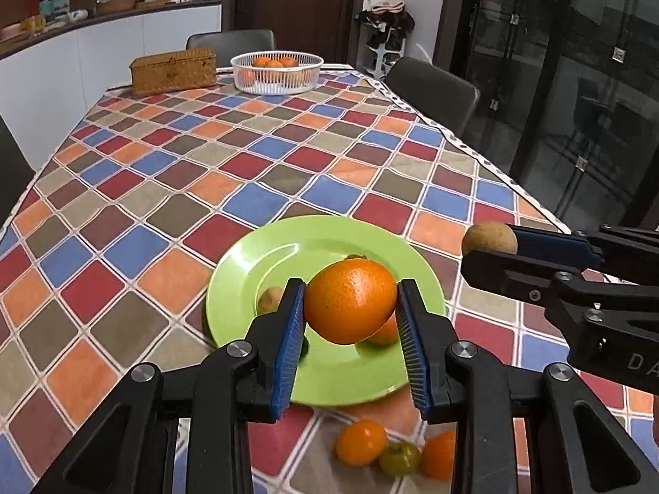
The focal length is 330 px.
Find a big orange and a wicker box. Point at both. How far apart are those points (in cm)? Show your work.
Big orange: pixel (350, 298), depth ≈ 10.3 cm
Wicker box: pixel (189, 69), depth ≈ 77.8 cm
Offset across the image ≈ 60.3 cm
Depth offset = 77.8 − 10.3 = 67.5 cm
Total distance = √(offset across the image² + depth offset²) = √(60.3² + 67.5²) = 90.5 cm
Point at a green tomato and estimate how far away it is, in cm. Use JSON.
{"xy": [400, 457], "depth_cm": 17.1}
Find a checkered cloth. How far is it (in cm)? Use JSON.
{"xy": [97, 271], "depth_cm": 28.4}
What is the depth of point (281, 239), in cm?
34.8
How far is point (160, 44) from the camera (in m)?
1.471
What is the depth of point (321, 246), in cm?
35.6
